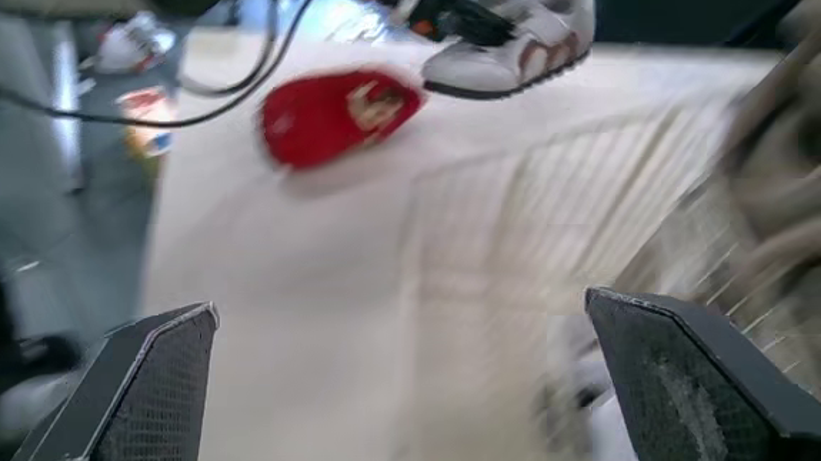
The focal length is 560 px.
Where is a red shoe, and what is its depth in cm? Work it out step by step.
Pixel: (317, 117)
Opposite edges: (264, 139), (404, 83)
Apparent size = √((404 - 264)² + (139 - 83)²) = 151 px
Actual size ≈ 14.5 cm
Distance from the camera = focal length · actual size / apparent size = 560 · 14.5 / 151 = 53.8 cm
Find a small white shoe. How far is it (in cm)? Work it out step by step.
Pixel: (553, 20)
Opposite edges: (429, 89), (594, 7)
Apparent size = √((594 - 429)² + (89 - 7)²) = 184 px
Actual size ≈ 14.6 cm
Distance from the camera = focal length · actual size / apparent size = 560 · 14.6 / 184 = 44.4 cm
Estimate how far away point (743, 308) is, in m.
0.231
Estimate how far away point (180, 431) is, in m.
0.083
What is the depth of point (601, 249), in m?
0.422
